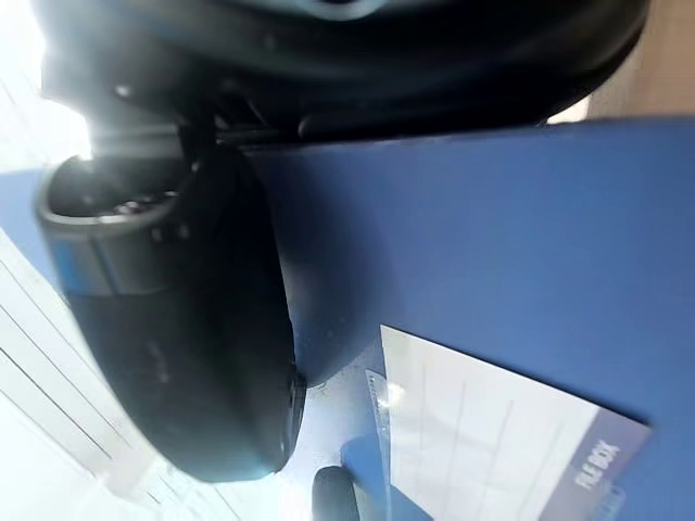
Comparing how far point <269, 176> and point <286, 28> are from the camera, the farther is point <269, 176>.
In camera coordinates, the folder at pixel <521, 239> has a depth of 51 mm.
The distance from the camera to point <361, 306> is 75 mm.
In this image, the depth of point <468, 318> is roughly 63 mm.
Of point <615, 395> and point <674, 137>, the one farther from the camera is point <615, 395>.
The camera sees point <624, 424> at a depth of 67 mm.
